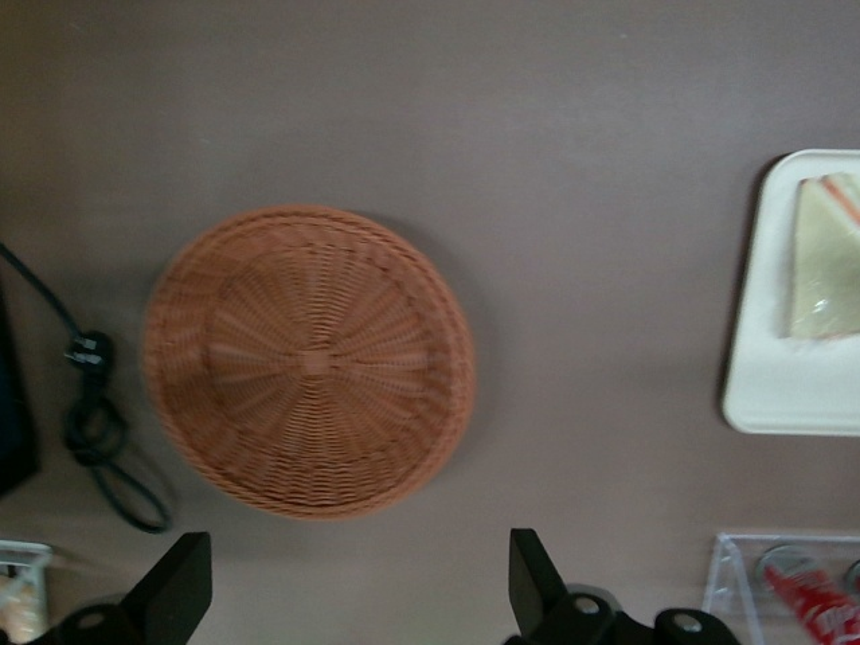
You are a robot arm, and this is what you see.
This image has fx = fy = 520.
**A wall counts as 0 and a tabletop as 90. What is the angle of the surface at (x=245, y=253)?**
39 degrees

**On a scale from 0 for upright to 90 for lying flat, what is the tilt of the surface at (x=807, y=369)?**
90 degrees

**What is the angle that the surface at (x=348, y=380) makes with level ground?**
1 degree

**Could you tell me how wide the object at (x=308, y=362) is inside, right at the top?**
27.4 centimeters

